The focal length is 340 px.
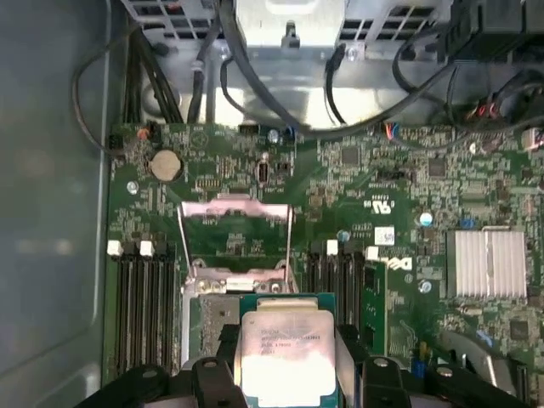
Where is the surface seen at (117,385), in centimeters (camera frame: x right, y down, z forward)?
(-4.5, 5.2, 9.9)

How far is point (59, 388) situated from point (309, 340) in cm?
14.2

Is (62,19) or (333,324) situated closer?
(333,324)

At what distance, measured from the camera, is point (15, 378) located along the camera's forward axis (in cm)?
15.0

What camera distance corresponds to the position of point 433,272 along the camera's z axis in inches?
8.65

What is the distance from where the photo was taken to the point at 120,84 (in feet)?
0.794

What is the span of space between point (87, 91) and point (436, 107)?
0.761 feet

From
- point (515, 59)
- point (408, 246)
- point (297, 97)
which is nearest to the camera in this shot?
point (515, 59)

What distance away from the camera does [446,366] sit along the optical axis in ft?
0.351

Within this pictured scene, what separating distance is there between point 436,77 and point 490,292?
5.45 inches

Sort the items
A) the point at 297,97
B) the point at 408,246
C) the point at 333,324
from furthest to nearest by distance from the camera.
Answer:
the point at 297,97, the point at 408,246, the point at 333,324

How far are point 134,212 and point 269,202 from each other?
0.091 m

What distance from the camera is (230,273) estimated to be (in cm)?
21.2

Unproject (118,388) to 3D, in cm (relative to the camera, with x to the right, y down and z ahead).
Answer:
(-4.4, 5.2, 9.7)

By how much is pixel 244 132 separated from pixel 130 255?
0.108 meters

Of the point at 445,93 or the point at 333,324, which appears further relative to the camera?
the point at 445,93

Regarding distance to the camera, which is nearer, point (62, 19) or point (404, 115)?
point (62, 19)

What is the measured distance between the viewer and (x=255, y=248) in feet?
0.730

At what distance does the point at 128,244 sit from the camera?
20.9 cm

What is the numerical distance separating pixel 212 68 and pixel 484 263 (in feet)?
0.745

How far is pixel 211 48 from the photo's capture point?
0.243 meters

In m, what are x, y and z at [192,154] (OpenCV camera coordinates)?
(-0.052, -0.036, 0.228)

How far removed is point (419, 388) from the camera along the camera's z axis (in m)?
0.103
